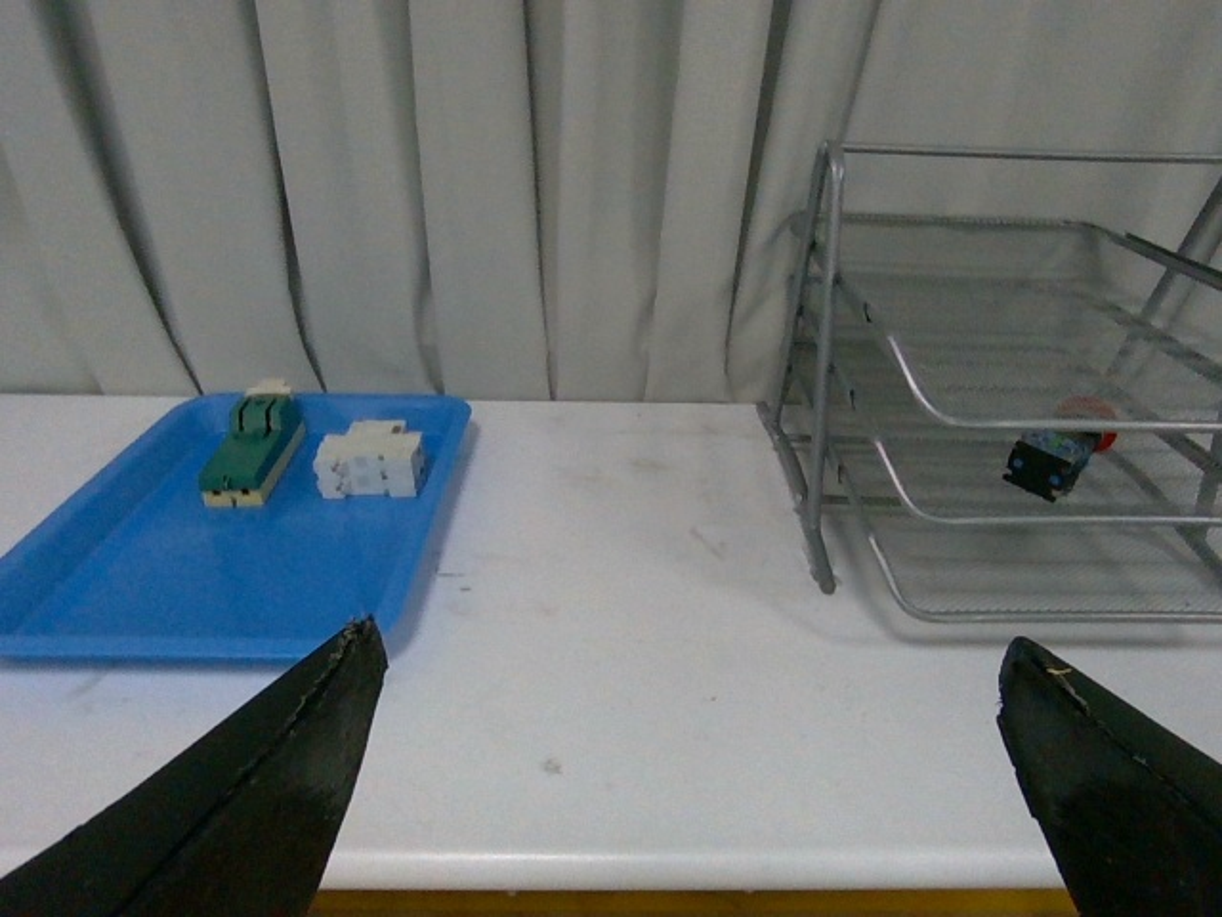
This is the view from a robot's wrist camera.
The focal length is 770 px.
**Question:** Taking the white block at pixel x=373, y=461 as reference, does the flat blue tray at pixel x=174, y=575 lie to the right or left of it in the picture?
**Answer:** left

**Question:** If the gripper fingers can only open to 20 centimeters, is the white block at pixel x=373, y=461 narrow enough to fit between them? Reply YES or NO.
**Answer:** YES.

